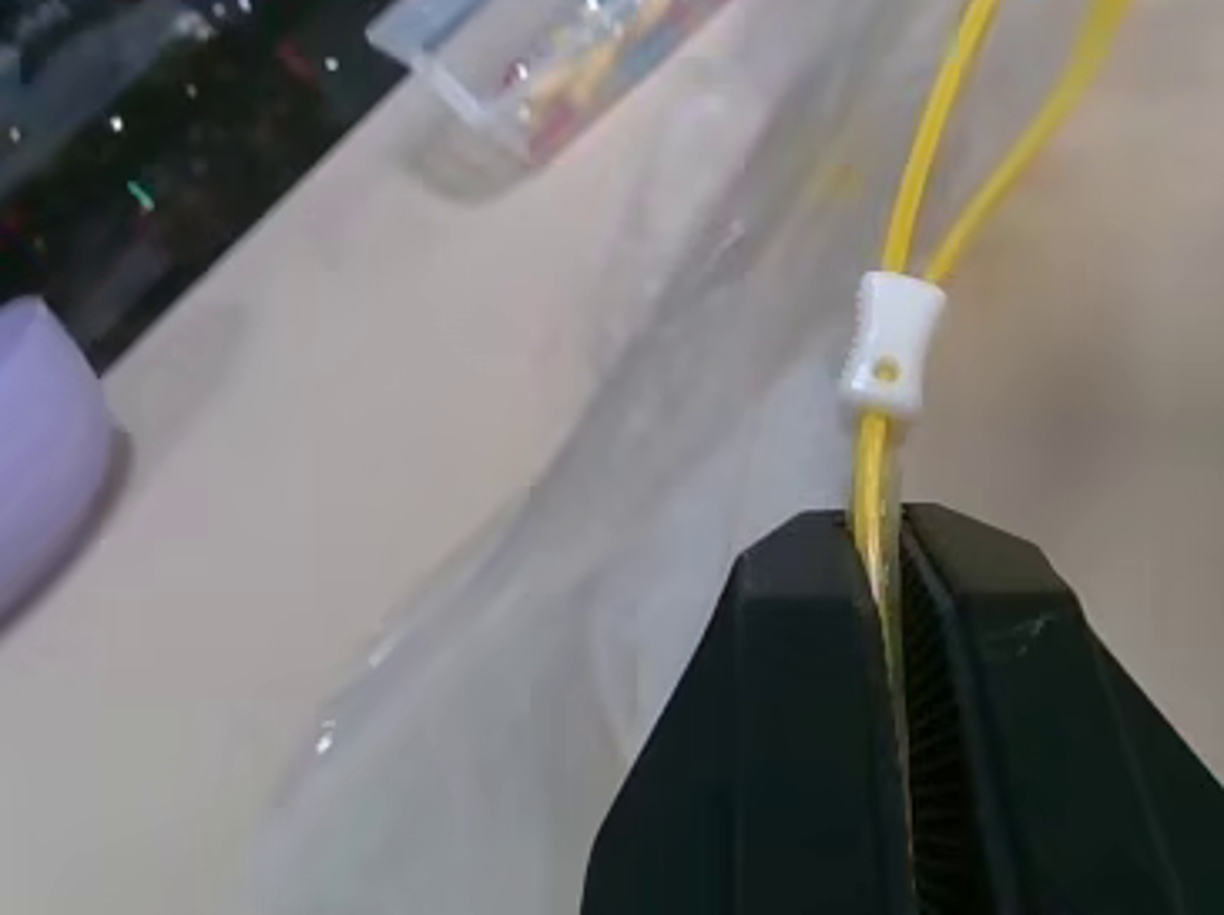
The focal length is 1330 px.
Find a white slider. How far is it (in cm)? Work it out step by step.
Position in the image: (893, 340)
Opposite edges: (873, 411), (906, 278)
Apparent span = sqrt((906 - 873)^2 + (411 - 278)^2) = 137 px
Actual span ≈ 1.1 cm
Distance from the camera = focal length * actual span / apparent span = 1330 * 1.1 / 137 = 10.7 cm
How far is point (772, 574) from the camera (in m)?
0.083
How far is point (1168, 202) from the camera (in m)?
0.215
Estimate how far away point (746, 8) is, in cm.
41.3
